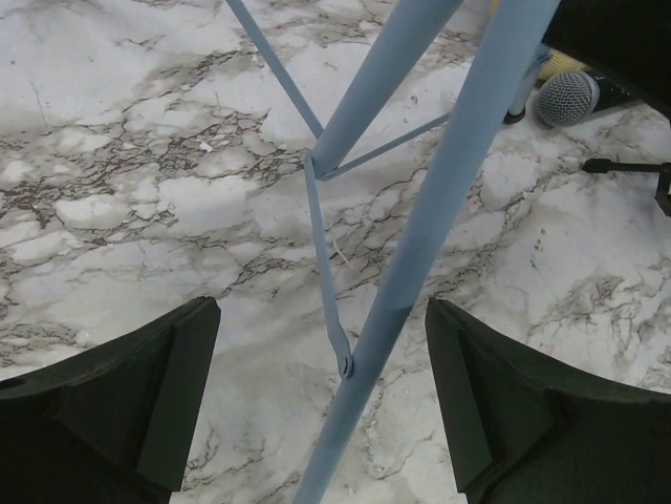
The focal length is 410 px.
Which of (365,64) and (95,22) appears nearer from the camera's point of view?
(365,64)

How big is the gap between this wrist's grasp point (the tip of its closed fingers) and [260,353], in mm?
132

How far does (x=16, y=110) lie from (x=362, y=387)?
0.268m

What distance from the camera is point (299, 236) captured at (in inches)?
11.55

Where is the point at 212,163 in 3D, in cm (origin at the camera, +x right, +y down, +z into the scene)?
(-8.8, -6.5, 28.5)

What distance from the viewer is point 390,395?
11.36 inches

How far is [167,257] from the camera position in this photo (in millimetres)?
260

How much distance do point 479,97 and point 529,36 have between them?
0.017m

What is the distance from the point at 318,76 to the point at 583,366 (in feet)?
1.090

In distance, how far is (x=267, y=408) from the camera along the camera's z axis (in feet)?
0.850

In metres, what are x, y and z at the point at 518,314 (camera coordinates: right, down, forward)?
(0.150, 0.048, 0.342)

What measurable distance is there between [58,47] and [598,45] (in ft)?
1.020

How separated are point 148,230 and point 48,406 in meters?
0.215

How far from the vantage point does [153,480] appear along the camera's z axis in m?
0.099

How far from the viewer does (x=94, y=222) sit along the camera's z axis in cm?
25.1

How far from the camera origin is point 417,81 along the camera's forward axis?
14.38 inches

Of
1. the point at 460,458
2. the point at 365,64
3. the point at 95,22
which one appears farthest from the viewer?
the point at 95,22

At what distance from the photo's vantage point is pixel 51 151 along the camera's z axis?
0.252 meters

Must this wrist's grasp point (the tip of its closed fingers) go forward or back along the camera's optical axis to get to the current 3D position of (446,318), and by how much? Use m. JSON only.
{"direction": "back", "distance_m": 0.024}

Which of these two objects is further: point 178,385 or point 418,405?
point 418,405

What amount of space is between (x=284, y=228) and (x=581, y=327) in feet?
0.905

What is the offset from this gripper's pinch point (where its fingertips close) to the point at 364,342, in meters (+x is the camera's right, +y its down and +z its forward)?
(0.016, 0.012, 0.001)

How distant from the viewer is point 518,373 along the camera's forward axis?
0.264ft

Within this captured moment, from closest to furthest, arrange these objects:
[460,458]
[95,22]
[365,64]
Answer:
[460,458] → [365,64] → [95,22]

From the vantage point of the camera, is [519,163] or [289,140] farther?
[519,163]

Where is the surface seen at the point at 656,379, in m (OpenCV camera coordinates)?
(0.295, 0.113, 0.377)

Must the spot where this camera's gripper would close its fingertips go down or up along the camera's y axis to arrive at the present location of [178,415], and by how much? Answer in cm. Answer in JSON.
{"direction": "down", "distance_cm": 2.5}
